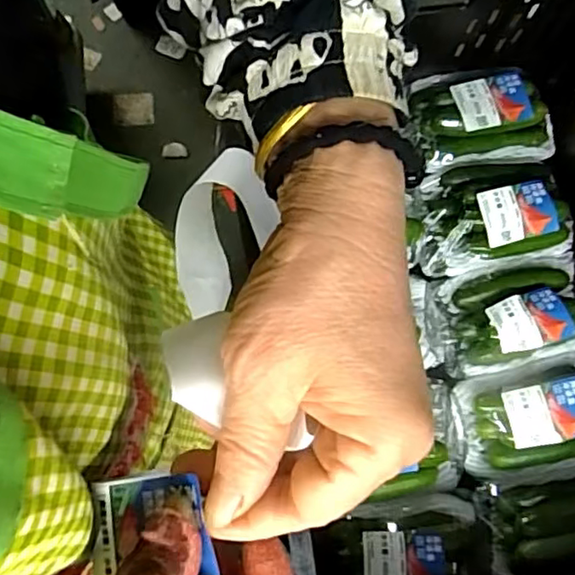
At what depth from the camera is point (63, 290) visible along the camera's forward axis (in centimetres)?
18.9

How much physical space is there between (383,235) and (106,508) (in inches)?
5.53

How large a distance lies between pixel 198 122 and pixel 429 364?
0.89 metres

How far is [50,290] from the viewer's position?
183 millimetres

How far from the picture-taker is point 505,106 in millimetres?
659

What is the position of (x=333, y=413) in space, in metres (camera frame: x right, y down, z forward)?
(0.014, 0.039, 0.188)

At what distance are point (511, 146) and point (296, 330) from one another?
588mm

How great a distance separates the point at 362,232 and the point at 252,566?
0.398ft

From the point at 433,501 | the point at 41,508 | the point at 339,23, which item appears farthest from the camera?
the point at 433,501

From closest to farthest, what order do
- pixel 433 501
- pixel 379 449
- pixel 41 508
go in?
pixel 41 508, pixel 379 449, pixel 433 501

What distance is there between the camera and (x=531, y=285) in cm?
63.7

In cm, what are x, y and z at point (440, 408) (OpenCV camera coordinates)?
(16.4, 13.0, 64.4)

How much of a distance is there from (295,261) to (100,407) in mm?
96

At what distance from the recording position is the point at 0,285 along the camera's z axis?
16.4 cm

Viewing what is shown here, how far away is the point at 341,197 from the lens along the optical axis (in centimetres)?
19.2

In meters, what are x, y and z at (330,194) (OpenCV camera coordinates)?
(0.014, -0.029, 0.193)

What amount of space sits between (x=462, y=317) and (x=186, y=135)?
2.904 ft

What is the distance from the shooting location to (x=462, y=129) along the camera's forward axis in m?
0.67

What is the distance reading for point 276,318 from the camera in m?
0.19

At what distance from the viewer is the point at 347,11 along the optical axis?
202 millimetres

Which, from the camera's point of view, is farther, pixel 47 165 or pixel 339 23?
pixel 339 23

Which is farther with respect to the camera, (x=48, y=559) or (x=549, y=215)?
(x=549, y=215)
